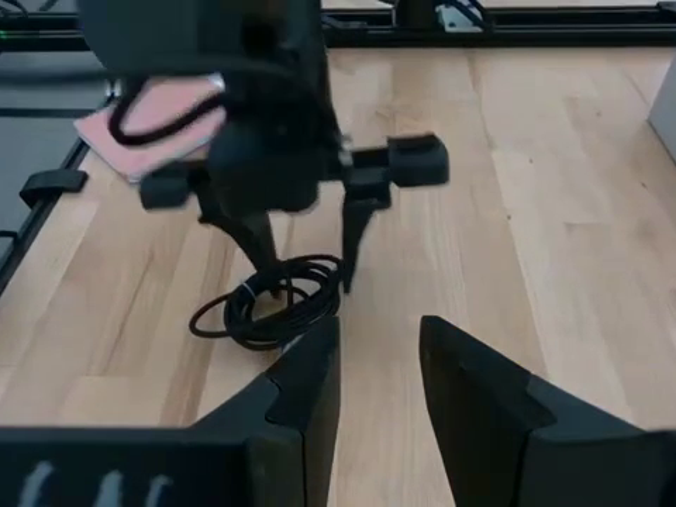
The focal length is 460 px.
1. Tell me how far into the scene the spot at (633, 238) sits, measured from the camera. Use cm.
About 37.4 cm.
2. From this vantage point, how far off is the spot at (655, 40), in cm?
Close to 55.8 cm.
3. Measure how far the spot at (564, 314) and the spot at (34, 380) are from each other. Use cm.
Estimated: 37.6 cm.
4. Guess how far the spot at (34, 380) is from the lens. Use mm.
I'd say 308 mm.
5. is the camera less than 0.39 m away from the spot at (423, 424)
Yep.
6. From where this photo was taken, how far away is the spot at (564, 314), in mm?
331 mm or so.
